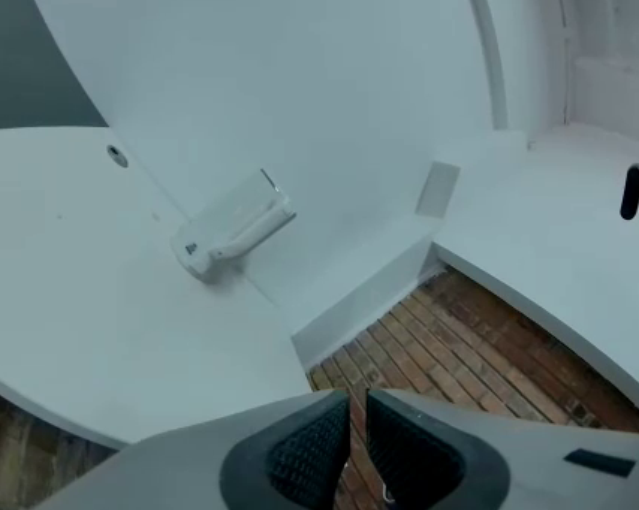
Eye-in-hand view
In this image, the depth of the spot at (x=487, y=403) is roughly 43.6 cm.
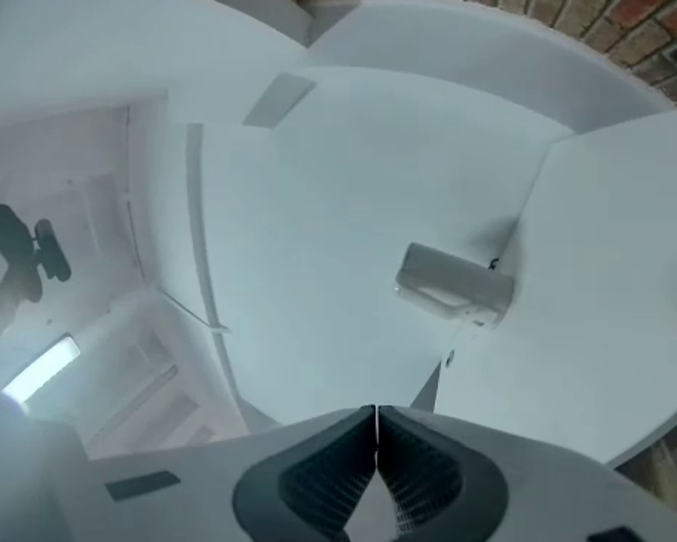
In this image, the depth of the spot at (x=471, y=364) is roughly 44.3 cm.
